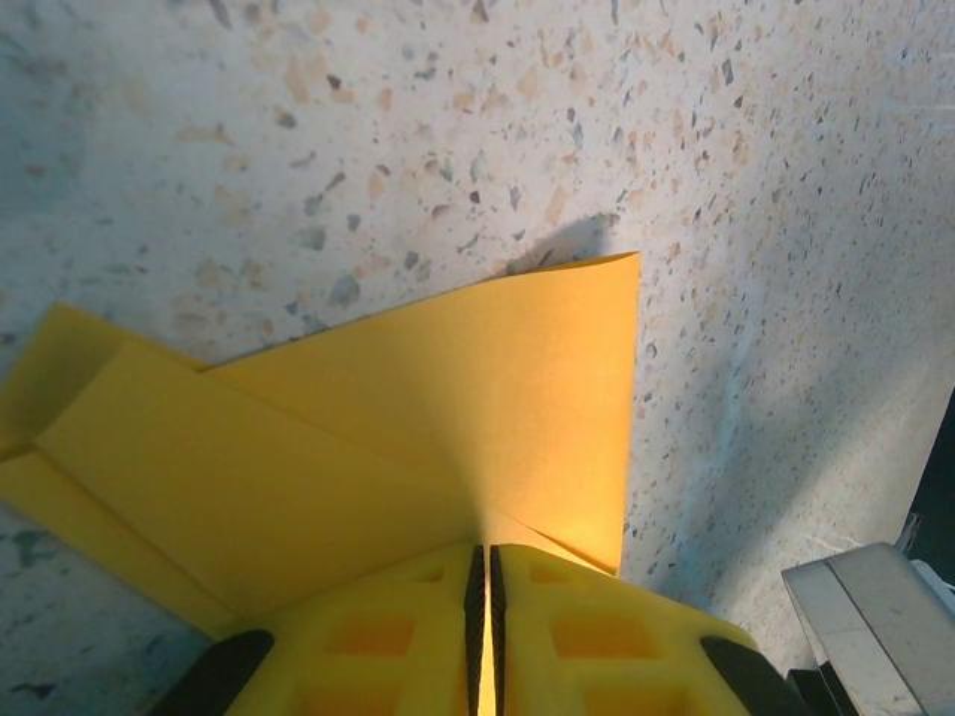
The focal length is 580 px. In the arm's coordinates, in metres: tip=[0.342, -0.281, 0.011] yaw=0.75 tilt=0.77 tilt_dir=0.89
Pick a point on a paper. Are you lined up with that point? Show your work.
Paper: at (449, 404)
Spot straight below the gripper: (475, 563)
Error right in the picture ≈ -0.006 m
Error up in the picture ≈ 0.032 m
Picture right, in the arm's axes = (cos(yaw), sin(yaw)) = (cos(0.75), sin(0.75)) = (0.732, 0.682)
Picture up, in the arm's axes = (-sin(yaw), cos(yaw)) = (-0.682, 0.732)
Move = error right · picture right + error up · picture up = -0.006 · (0.732, 0.682) + 0.032 · (-0.682, 0.732) = (-0.026, 0.019) m
Target = tip + move = (0.342, -0.281) + (-0.026, 0.019) = (0.316, -0.262) m
Distance to move = √((-0.026)² + 0.019²) = 0.032 m
Lined up (within 0.02 m)? 0.032 ≥ 0.02, so no
